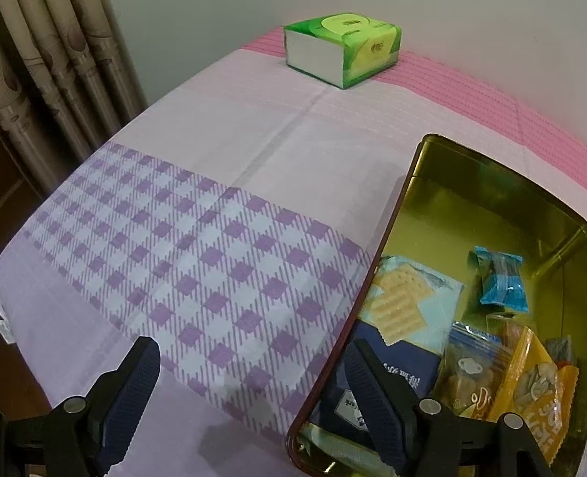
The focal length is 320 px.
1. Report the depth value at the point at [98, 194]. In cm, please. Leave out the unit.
23.8
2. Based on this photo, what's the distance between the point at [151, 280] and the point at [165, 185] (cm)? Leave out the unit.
8.7
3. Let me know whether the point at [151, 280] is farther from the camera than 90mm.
Yes
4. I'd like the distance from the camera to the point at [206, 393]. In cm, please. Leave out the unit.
15.4
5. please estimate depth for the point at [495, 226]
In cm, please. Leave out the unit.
22.2
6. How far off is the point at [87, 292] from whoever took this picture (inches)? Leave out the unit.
7.3
